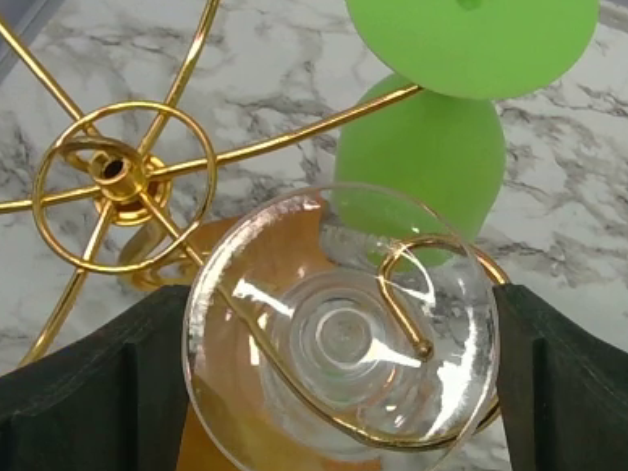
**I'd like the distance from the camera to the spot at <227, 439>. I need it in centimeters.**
13.4 centimetres.

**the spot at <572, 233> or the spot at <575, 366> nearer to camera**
The spot at <575, 366>.

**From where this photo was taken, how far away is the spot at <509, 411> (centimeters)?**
13.3 centimetres.

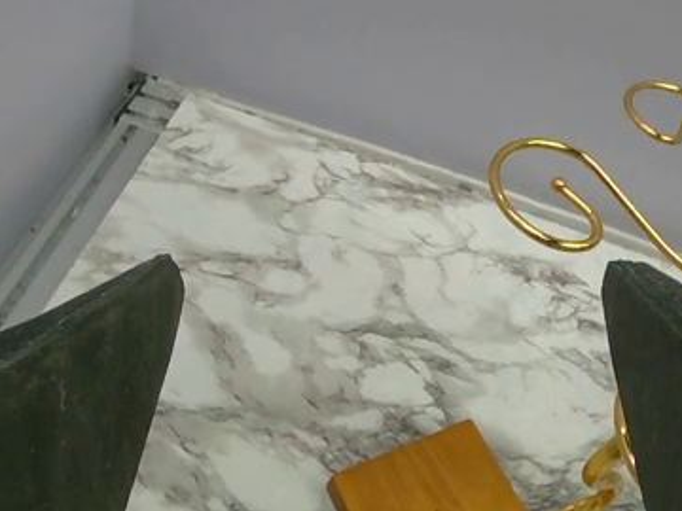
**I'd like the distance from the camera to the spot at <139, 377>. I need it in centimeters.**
13.6 centimetres.

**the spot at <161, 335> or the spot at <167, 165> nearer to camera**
The spot at <161, 335>.

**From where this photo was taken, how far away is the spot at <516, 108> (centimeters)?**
71.1 centimetres.

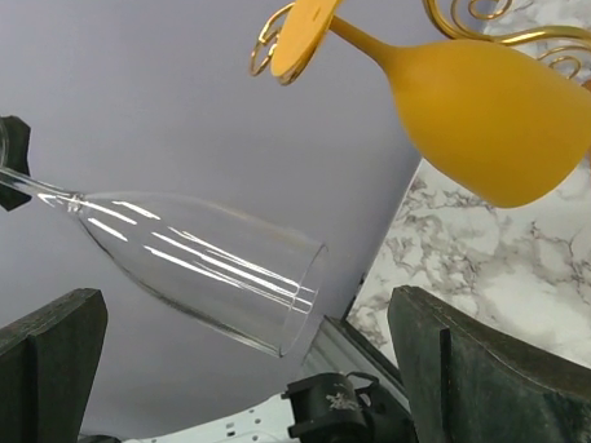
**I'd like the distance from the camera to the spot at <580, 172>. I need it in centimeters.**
51.3 centimetres.

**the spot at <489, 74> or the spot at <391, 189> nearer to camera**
The spot at <489, 74>.

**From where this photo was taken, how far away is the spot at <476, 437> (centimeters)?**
9.2 centimetres.

